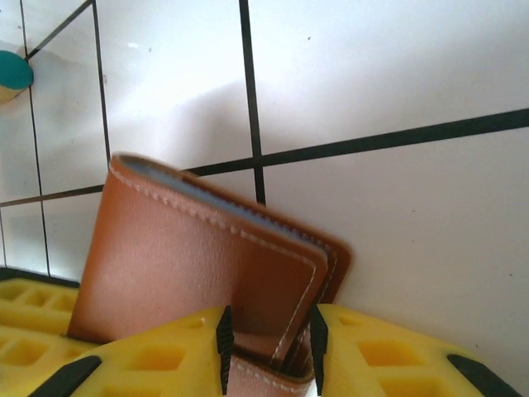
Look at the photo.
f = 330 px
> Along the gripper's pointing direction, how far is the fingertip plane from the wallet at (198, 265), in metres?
0.007 m
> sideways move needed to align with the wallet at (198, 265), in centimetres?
2.1 cm left
